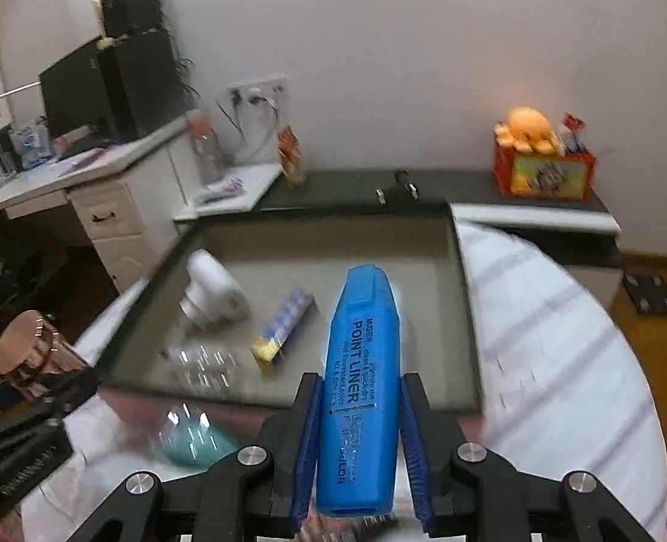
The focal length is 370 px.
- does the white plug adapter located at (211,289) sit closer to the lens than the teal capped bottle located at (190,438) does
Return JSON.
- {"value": false}
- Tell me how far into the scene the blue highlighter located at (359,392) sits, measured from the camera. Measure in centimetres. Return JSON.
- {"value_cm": 10}
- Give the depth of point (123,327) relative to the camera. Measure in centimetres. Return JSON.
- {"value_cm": 28}
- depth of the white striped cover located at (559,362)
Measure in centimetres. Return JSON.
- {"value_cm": 25}
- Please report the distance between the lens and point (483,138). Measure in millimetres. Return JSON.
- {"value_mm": 1201}
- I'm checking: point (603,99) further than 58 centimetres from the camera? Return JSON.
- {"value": true}
